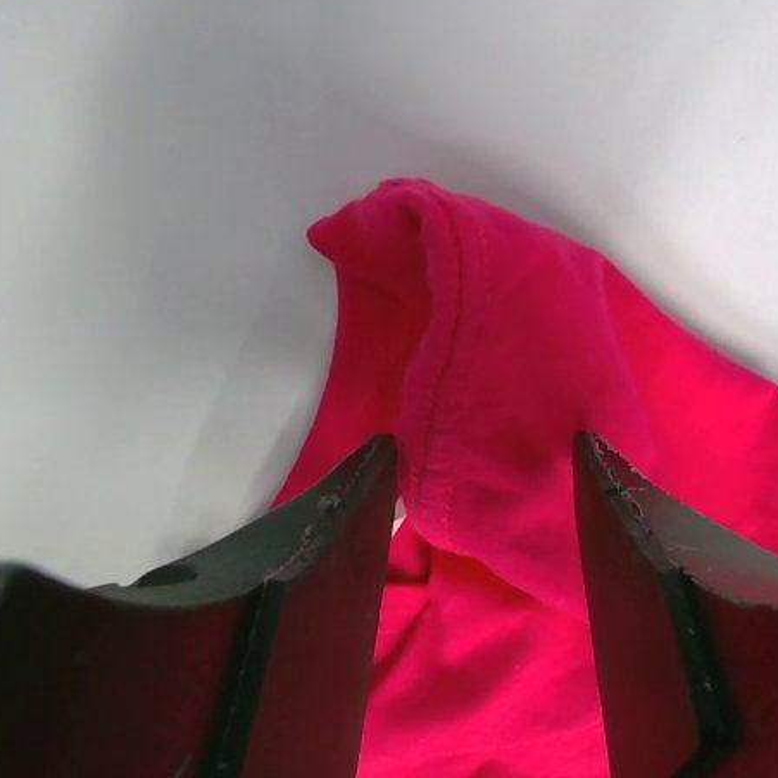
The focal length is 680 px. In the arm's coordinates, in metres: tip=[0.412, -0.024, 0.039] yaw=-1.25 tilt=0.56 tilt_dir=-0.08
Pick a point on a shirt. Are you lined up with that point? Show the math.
Shirt: at (502, 347)
Where the gripper would land: (480, 445)
Offset right in the image ≈ 0.005 m
Offset up in the image ≈ 0.022 m
Image right, in the arm's axes = (cos(yaw), sin(yaw)) = (cos(-1.25), sin(-1.25)) = (0.315, -0.949)
Image up, in the arm's axes = (-sin(yaw), cos(yaw)) = (0.949, 0.315)
Move = offset right × image right + offset up × image up = 0.005 × (0.315, -0.949) + 0.022 × (0.949, 0.315) = (0.022, 0.002) m
Goal = tip + move = (0.412, -0.024) + (0.022, 0.002) = (0.434, -0.022) m
Distance to move = √(0.022² + 0.002²) = 0.022 m
Lined up (within 0.02 m)? 0.022 ≥ 0.02, so no
